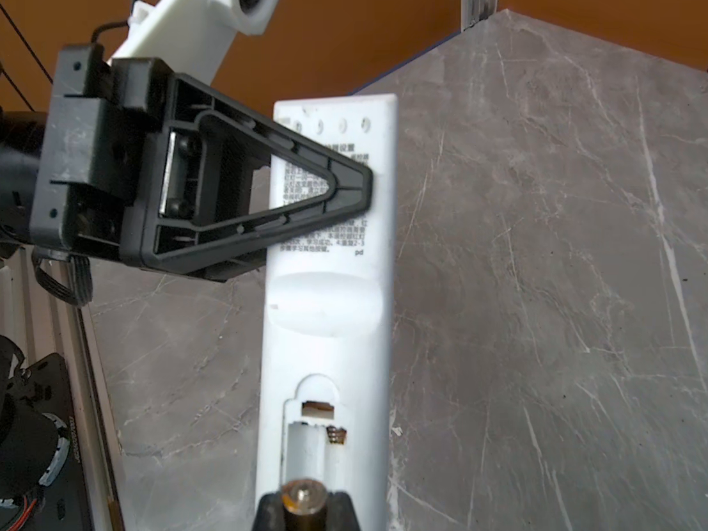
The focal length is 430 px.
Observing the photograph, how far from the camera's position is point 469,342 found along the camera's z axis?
35.7 cm

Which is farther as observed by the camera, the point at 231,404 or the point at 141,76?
the point at 231,404

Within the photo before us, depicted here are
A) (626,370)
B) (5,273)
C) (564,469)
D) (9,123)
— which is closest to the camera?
(9,123)

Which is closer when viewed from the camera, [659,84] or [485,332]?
[485,332]

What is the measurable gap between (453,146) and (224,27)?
36.4 centimetres

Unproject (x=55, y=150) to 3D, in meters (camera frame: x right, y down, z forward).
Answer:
(-0.095, -0.034, 0.129)

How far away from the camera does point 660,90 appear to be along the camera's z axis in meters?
0.511

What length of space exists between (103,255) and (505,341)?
0.976ft

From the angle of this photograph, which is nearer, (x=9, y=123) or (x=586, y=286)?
(x=9, y=123)

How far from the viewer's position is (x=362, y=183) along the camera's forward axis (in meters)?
0.152

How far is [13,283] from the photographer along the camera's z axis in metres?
0.494

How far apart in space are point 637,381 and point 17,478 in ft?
1.504

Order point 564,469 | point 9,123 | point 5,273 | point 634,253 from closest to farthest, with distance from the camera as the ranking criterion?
1. point 9,123
2. point 564,469
3. point 634,253
4. point 5,273

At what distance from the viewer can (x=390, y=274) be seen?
0.156 m

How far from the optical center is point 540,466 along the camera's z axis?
294 mm

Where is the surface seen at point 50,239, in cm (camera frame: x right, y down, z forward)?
(-9.5, -0.8, 12.7)

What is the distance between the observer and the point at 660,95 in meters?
0.505

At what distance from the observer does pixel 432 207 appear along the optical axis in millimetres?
457

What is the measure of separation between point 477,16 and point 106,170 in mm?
763

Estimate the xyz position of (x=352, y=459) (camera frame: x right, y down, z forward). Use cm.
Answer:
(-0.1, 6.3, 14.9)

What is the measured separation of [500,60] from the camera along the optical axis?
0.607 metres

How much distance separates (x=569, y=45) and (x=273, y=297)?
0.610m

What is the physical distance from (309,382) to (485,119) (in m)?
0.462
